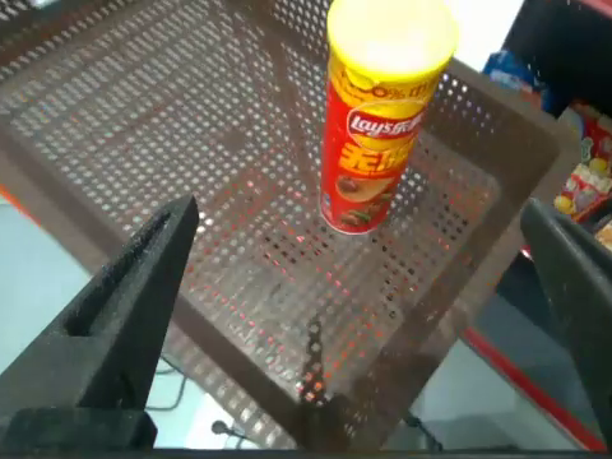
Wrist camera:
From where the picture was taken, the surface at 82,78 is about 18.8 in away.
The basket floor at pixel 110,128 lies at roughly 18.0 in from the camera.
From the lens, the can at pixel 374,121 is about 10.2 in away.
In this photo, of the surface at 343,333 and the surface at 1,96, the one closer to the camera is the surface at 343,333.
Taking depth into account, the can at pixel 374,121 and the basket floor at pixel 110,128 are 12.5 in apart.
